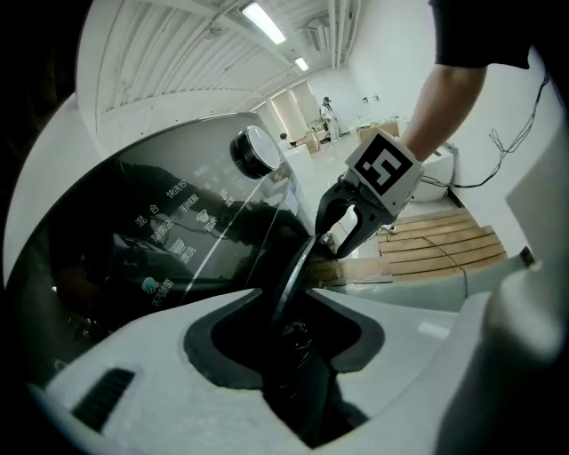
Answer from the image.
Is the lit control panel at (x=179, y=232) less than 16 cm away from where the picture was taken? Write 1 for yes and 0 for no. 1
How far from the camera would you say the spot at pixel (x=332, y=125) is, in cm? About 372 cm.
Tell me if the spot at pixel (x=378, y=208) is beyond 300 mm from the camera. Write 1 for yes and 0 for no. 0
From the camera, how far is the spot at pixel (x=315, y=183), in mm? About 2545 mm.
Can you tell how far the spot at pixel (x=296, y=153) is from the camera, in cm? About 274 cm.
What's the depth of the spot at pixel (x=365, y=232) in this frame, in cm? About 19 cm.
